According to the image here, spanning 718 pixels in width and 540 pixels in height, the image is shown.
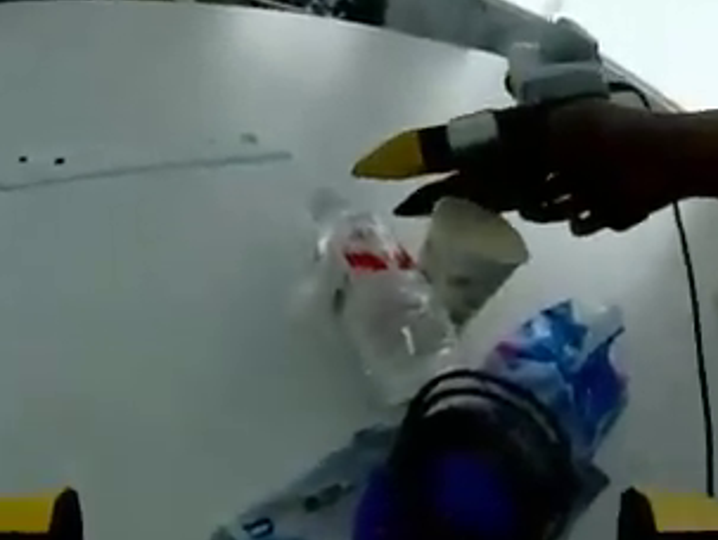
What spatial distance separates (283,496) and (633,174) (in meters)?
0.270

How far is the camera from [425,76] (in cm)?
76.6

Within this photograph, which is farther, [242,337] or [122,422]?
[242,337]

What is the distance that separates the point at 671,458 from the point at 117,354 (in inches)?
15.93

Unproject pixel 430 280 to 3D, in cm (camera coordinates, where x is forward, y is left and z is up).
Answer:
(34.5, -4.9, -0.8)

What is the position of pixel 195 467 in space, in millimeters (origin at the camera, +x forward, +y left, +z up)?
(233, 84, -101)

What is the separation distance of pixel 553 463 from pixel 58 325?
31.8cm

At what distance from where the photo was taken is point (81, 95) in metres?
0.456

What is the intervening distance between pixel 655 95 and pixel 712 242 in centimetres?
159.8

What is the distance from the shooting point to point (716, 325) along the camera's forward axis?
52.5 cm

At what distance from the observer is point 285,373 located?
293 millimetres

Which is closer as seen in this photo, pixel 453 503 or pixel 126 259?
pixel 453 503

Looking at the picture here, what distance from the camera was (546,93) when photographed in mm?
294

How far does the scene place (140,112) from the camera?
46.1cm

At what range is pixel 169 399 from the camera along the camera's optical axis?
0.257m

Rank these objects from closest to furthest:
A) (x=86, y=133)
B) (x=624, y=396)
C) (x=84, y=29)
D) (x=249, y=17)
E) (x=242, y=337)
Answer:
(x=242, y=337), (x=624, y=396), (x=86, y=133), (x=84, y=29), (x=249, y=17)

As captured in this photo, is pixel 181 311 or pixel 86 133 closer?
pixel 181 311

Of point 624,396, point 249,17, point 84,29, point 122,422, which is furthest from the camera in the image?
point 249,17

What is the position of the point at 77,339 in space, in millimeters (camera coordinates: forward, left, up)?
(263, 168, -42)

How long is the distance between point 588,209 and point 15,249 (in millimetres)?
399

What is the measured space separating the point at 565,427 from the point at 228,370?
0.220 meters

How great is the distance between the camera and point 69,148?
388 millimetres

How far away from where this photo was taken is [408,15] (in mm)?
2535
